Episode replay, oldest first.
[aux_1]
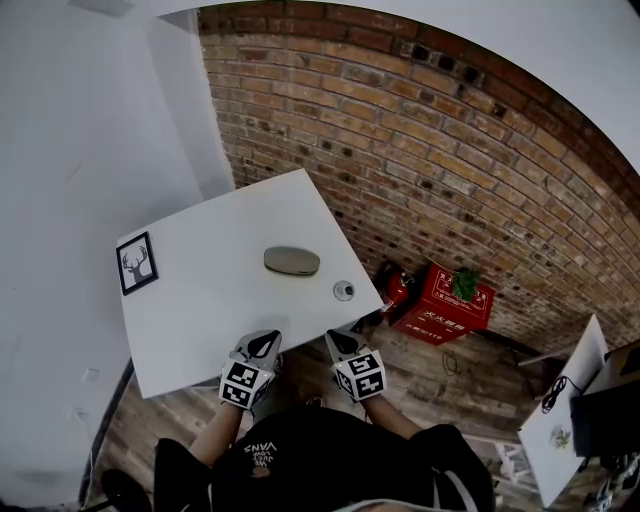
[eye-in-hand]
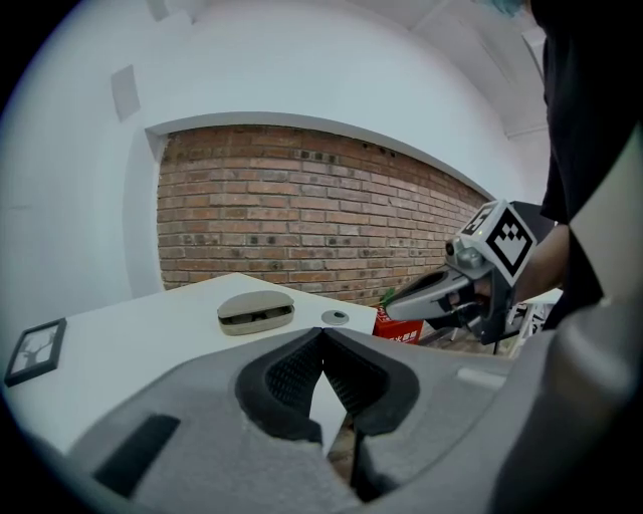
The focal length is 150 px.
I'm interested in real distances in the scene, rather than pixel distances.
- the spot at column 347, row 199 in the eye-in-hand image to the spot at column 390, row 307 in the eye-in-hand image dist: 68.0 centimetres.
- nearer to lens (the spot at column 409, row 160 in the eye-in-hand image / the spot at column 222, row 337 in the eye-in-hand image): The spot at column 222, row 337 in the eye-in-hand image.
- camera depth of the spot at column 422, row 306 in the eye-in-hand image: 13.4 centimetres.
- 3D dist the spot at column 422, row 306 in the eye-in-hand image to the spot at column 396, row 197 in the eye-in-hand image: 85.4 centimetres.
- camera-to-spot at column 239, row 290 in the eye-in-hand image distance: 45.8 centimetres.
